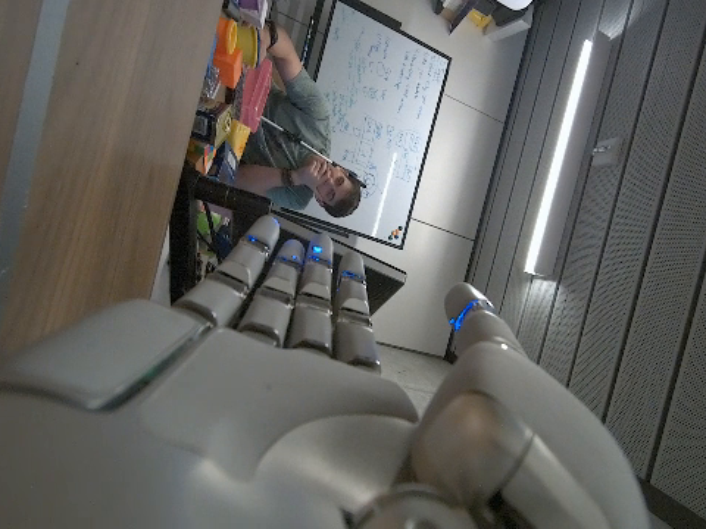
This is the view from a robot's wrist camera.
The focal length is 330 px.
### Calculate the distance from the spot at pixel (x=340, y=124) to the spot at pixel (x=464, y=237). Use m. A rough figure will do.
1.2 meters

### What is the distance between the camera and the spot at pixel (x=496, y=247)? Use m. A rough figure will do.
2.2 meters

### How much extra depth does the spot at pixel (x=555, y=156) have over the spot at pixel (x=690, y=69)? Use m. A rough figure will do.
0.4 meters

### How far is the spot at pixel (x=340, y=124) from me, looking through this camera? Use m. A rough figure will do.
2.0 meters

